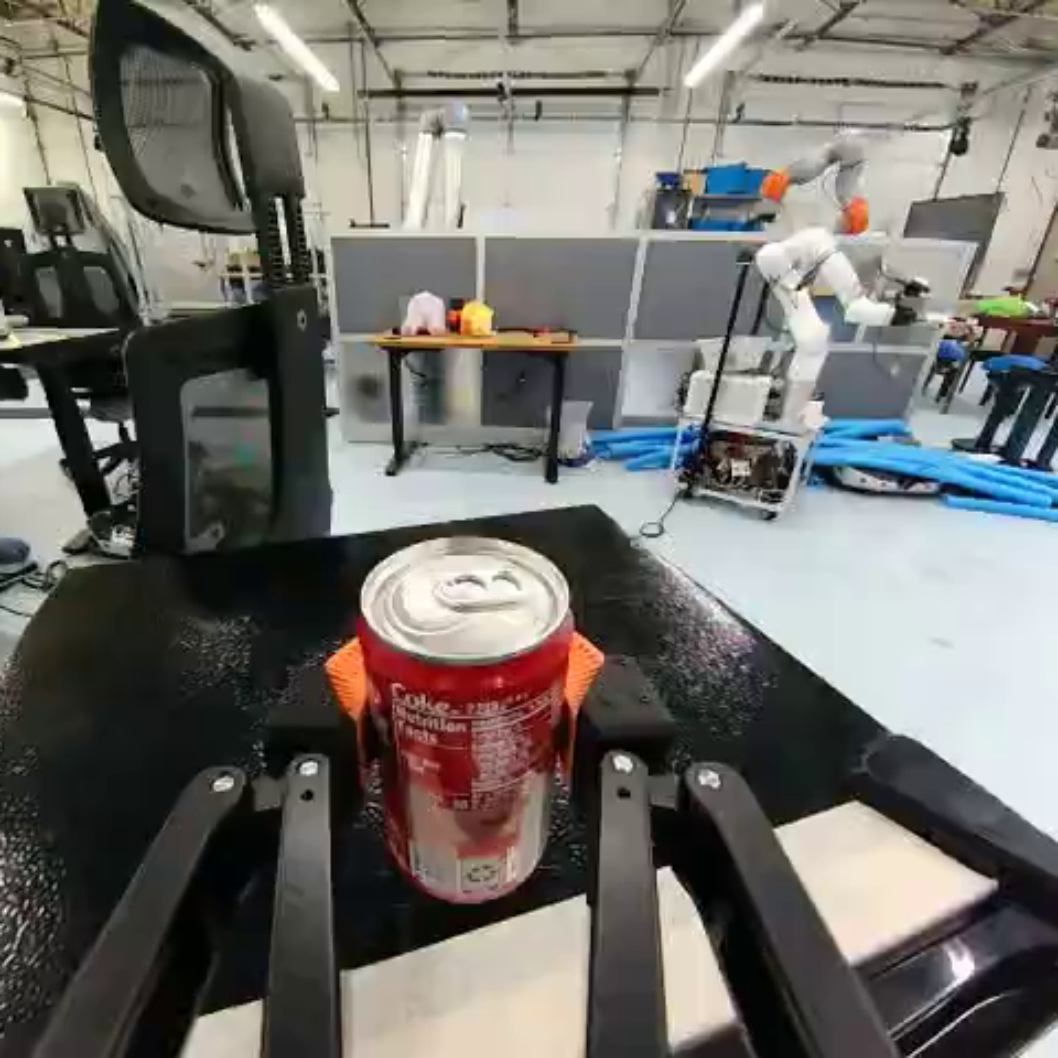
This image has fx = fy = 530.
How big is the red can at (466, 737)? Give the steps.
True span ≈ 11.8 cm
Edges: (466, 538), (466, 902)
Span in the image = 902 - 538 = 364 px
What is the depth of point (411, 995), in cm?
17.3
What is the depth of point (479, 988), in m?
0.175
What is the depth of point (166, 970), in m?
0.091
